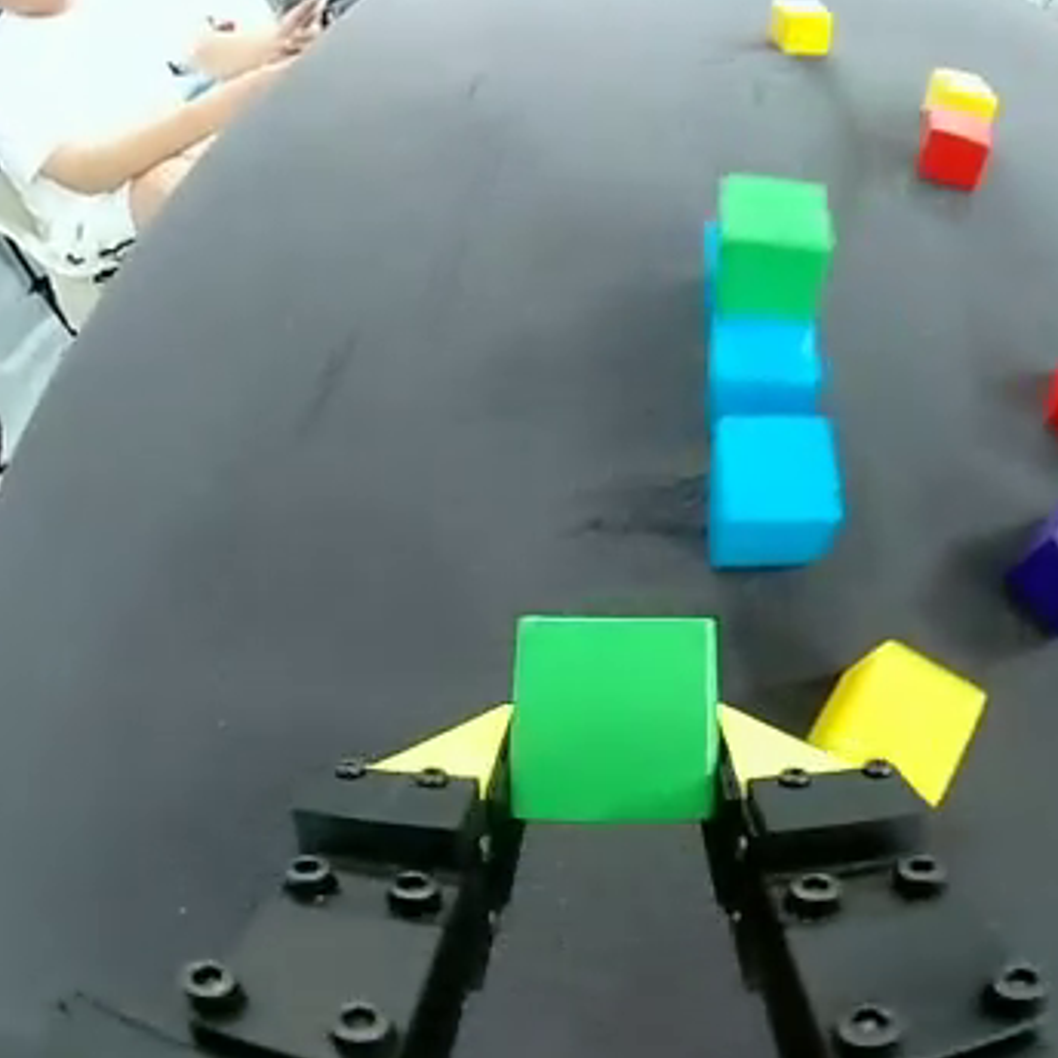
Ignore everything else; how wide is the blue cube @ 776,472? 3.4 cm
